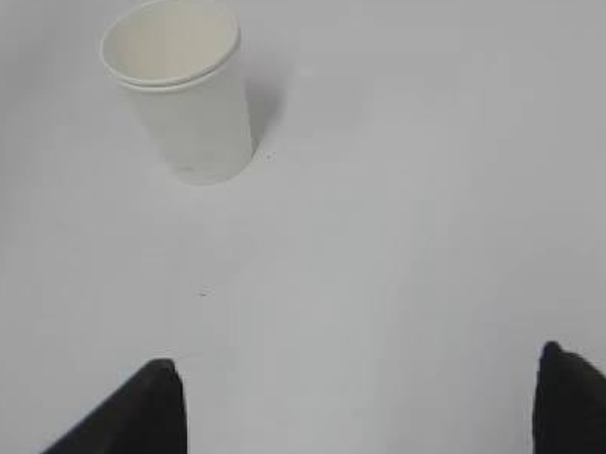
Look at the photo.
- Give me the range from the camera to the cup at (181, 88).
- 38.4 cm
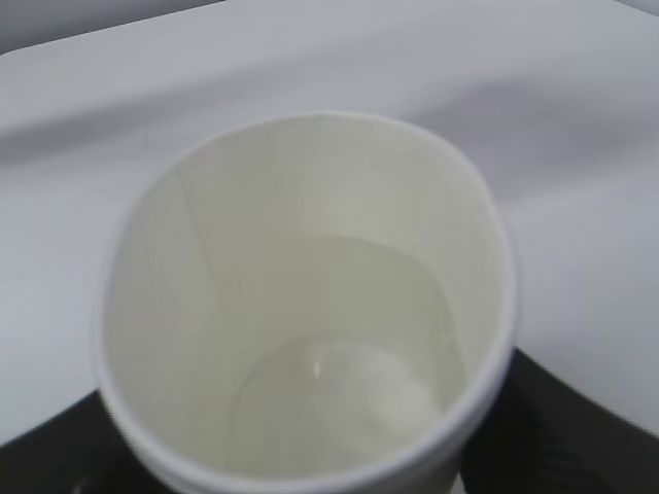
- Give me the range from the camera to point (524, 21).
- 46.9 cm
